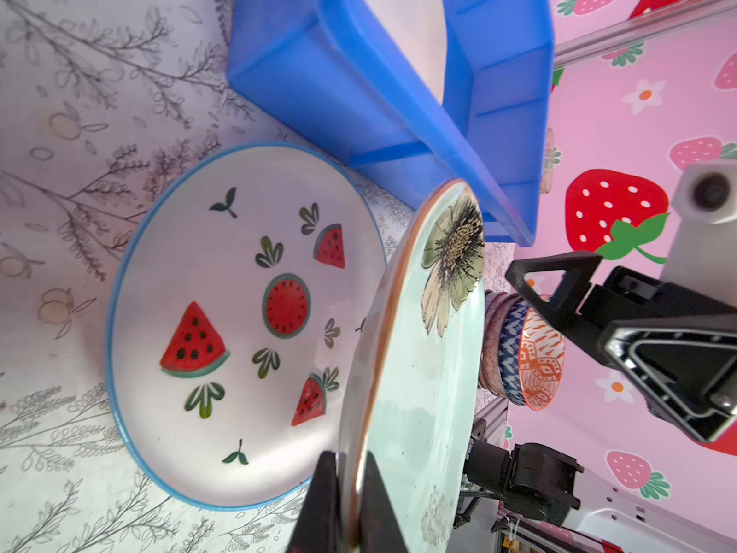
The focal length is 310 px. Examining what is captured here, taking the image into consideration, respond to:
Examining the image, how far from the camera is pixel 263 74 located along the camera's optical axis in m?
0.154

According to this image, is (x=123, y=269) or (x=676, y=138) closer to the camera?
(x=123, y=269)

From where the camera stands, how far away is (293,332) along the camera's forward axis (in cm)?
21.2

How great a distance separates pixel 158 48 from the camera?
14.4cm

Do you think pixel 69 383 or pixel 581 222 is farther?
pixel 581 222

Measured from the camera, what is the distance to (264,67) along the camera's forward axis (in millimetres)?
148

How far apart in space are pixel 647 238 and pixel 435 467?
2.311 feet

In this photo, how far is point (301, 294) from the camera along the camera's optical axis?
217mm

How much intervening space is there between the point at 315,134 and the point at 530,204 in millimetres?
286

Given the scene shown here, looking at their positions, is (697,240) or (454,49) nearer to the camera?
(697,240)

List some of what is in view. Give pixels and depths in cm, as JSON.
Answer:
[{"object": "watermelon plate", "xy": [230, 326], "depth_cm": 17.5}]

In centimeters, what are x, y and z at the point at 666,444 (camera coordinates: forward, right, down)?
(61.6, 56.3, 29.8)

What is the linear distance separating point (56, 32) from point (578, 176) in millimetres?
859

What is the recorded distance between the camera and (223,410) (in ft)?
0.564

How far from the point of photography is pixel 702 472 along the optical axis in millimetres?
586

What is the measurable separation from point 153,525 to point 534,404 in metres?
0.352

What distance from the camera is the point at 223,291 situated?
0.173 meters

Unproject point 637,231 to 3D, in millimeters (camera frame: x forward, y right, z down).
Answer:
(669, 538, -84)
